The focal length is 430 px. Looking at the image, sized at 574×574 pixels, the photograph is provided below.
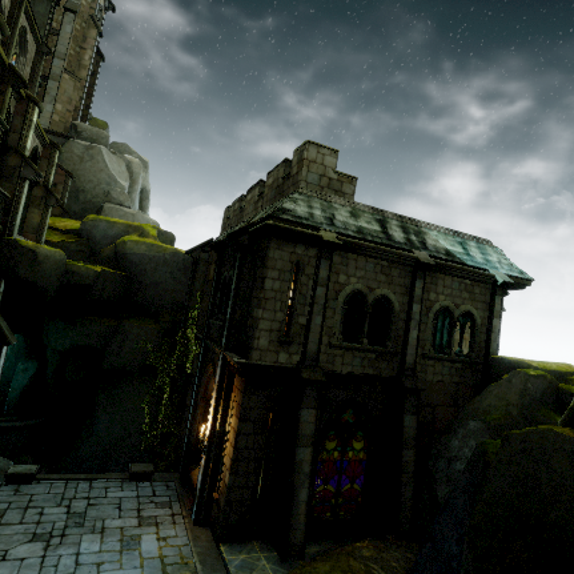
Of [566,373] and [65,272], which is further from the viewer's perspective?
[65,272]

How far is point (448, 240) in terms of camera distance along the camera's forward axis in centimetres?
1669

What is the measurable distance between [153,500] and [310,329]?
856cm

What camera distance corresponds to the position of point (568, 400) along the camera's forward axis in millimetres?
12352

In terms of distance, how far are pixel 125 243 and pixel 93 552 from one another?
53.3ft

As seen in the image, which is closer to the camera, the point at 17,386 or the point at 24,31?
the point at 17,386

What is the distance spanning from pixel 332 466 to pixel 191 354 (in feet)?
28.7

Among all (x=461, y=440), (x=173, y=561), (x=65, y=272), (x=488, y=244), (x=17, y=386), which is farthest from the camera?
(x=17, y=386)

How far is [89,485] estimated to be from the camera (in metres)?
16.7

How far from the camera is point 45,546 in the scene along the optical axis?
12.7 meters

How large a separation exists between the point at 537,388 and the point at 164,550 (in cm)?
1206

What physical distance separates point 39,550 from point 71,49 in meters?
33.3

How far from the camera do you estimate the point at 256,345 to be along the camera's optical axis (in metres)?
13.2

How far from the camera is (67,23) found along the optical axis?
32028 mm

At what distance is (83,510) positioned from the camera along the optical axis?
48.7ft

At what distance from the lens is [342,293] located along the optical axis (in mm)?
14004

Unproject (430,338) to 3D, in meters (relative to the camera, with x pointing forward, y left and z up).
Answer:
(15.20, -5.33, -1.87)

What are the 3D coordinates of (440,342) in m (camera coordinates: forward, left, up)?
(21.93, -8.20, -2.92)

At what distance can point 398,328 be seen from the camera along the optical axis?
14742mm

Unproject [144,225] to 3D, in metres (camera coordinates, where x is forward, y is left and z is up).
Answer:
(26.91, 8.46, 3.82)

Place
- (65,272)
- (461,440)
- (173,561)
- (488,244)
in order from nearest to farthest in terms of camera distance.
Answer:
(173,561) < (461,440) < (488,244) < (65,272)

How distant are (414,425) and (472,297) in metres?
5.38

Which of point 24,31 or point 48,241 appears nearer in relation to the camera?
point 48,241
